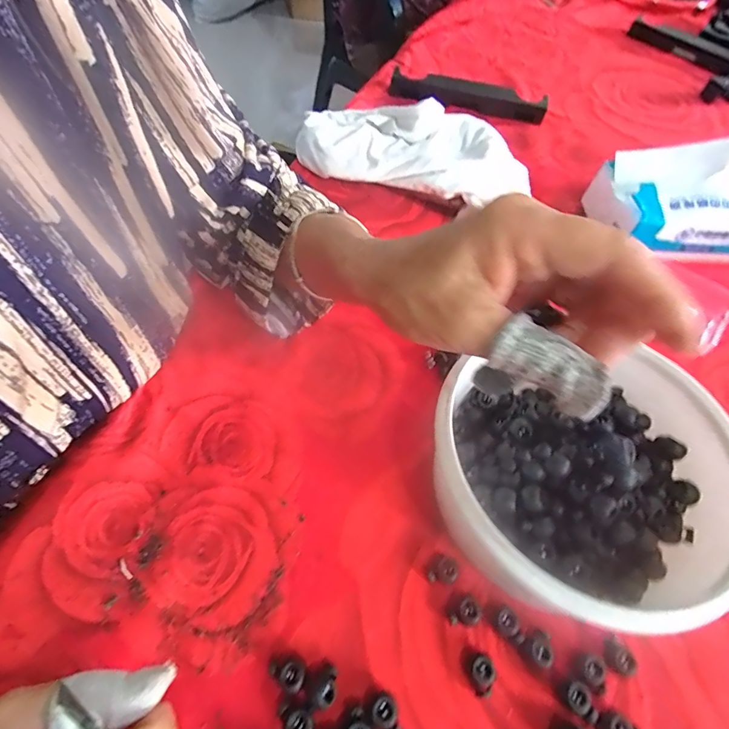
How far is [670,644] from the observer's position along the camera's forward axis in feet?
0.79

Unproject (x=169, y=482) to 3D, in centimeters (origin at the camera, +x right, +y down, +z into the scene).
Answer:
(-12.1, 7.3, 27.2)

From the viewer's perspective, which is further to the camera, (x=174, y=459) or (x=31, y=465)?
(x=174, y=459)

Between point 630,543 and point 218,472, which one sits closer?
point 630,543

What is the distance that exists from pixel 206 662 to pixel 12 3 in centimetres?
30.1

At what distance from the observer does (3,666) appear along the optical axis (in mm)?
210

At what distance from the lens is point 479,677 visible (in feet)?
0.73

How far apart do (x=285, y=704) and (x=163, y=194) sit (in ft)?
0.90

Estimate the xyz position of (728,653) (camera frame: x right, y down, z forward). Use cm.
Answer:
(20.1, 16.0, 24.2)

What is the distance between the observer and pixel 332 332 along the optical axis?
0.35 m

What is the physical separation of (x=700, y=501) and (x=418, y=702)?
190 mm

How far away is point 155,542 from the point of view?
25.3cm

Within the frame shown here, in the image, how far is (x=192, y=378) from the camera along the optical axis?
311 mm

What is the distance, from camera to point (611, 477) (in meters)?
0.24

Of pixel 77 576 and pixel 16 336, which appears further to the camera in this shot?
pixel 77 576

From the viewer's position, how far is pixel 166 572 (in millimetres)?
245

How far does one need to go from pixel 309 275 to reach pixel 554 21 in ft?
2.47

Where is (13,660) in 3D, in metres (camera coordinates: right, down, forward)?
(-0.170, 0.143, 0.212)

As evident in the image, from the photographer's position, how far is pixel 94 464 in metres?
0.26

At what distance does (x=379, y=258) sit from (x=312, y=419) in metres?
0.14

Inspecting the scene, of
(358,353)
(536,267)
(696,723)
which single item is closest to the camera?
(536,267)

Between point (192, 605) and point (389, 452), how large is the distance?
14.4cm

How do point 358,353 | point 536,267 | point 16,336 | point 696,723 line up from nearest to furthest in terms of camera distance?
point 536,267 < point 16,336 < point 696,723 < point 358,353
